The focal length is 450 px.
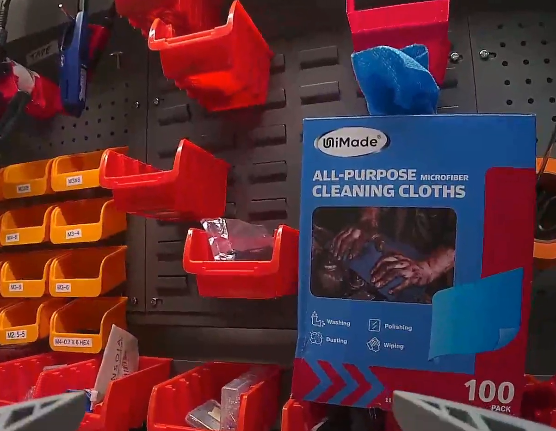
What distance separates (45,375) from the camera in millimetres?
475

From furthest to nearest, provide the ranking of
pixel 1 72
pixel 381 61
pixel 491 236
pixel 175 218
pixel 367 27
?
pixel 1 72
pixel 175 218
pixel 367 27
pixel 381 61
pixel 491 236

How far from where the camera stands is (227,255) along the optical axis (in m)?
0.481

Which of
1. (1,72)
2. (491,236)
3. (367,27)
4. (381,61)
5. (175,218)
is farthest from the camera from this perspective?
(1,72)

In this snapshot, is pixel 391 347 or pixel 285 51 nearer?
pixel 391 347

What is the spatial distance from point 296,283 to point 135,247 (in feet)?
0.926

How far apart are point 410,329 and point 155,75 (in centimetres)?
55.0

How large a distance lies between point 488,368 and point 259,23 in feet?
1.785

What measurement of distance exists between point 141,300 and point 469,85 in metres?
0.528

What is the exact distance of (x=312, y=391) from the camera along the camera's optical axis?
1.184 ft

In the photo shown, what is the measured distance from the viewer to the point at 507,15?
0.569m

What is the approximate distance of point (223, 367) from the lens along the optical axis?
0.552 meters

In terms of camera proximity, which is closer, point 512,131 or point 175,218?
point 512,131

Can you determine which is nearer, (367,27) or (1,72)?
(367,27)

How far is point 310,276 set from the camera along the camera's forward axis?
1.220 ft

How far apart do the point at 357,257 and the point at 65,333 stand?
0.438m

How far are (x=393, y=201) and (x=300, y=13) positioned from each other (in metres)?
0.398

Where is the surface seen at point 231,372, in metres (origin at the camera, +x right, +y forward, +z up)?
(-0.057, 0.550, -0.197)

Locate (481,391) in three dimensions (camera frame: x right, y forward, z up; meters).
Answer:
(0.159, 0.331, -0.132)

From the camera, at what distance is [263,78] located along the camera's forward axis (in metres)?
0.610

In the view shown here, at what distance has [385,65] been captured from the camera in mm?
373

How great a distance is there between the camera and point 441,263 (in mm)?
346

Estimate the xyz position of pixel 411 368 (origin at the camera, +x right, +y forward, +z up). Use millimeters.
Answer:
(106, 344, -118)
